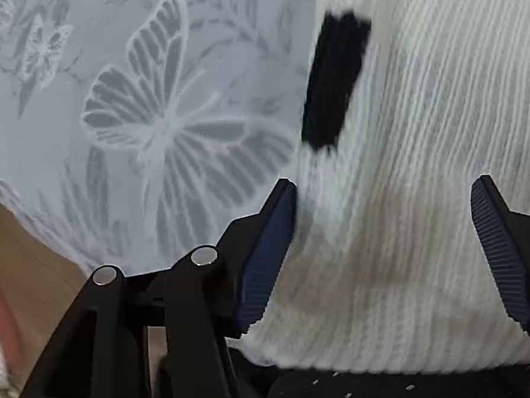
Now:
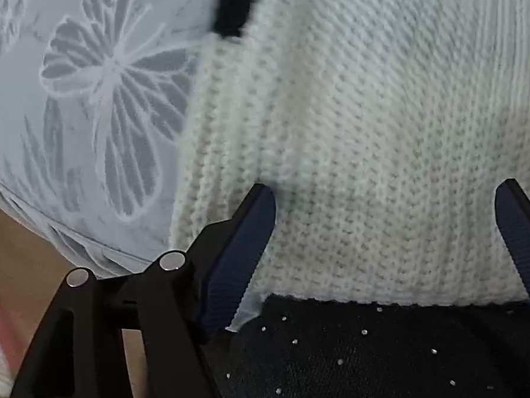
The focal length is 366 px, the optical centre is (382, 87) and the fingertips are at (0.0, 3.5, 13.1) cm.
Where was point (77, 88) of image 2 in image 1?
[124, 142]
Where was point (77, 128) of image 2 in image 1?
[125, 182]
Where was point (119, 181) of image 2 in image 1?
[172, 240]
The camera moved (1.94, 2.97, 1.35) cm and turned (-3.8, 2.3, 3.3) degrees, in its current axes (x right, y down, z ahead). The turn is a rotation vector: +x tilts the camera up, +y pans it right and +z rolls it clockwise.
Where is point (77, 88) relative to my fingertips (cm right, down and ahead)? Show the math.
Match in image 1: (124, 142)
Lens distortion: too large to triangulate
Estimated depth ≈ 15.7 cm
Right of the camera ≈ -17.7 cm
Down from the camera ≈ 0.1 cm
From the fingertips = (right, down, depth) − fingertips = (-17.7, 0.1, 15.7) − (0.0, 3.5, 13.1) = (-17.7, -3.4, 2.6) cm
Is that point where the fingertips would close? no
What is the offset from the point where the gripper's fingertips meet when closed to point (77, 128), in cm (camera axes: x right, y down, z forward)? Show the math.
Match in image 1: (125, 182)
Lens distortion: too large to triangulate
Estimated depth ≈ 15.2 cm
Right of the camera ≈ -17.2 cm
Down from the camera ≈ 2.3 cm
From the fingertips = (right, down, depth) − fingertips = (-17.2, 2.3, 15.2) − (0.0, 3.5, 13.1) = (-17.2, -1.2, 2.1) cm
Is that point where the fingertips would close? no
